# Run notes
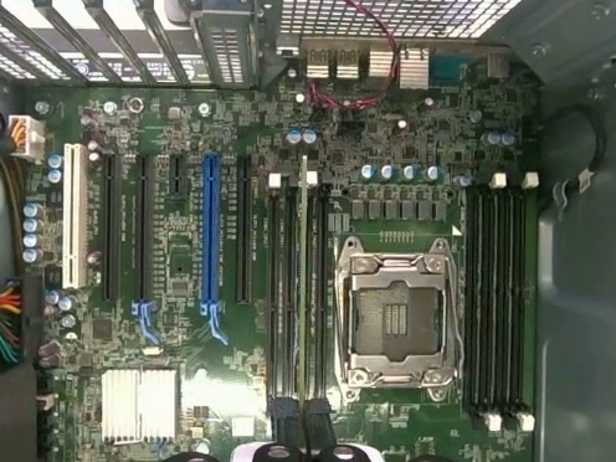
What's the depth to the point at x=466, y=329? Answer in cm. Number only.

31.2

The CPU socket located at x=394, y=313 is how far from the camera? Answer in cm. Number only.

30.8

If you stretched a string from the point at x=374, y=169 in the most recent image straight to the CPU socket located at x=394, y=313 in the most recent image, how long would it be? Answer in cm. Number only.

9.0

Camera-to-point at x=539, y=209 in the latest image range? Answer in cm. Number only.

32.0

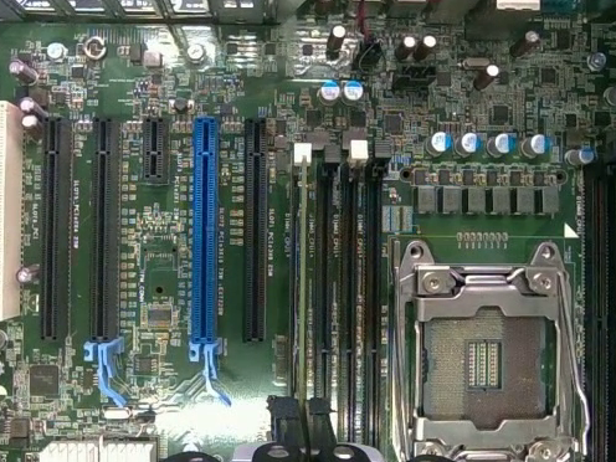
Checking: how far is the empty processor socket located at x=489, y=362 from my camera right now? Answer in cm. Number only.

20.7

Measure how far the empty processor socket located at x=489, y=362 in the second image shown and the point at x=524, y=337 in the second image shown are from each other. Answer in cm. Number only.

1.8

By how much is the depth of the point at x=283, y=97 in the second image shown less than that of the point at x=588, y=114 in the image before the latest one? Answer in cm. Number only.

6.1

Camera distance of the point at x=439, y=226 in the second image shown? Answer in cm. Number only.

20.9

